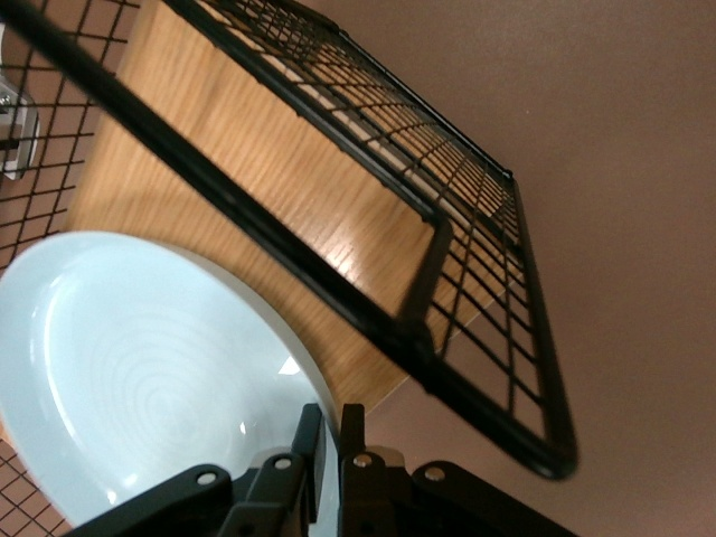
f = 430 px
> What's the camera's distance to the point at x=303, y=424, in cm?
14.2 centimetres.
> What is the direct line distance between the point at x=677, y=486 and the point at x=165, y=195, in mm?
396 millimetres.
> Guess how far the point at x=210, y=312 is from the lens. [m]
0.161 metres.
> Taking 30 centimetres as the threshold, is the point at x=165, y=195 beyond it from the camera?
No.
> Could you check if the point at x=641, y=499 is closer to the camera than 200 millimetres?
No.
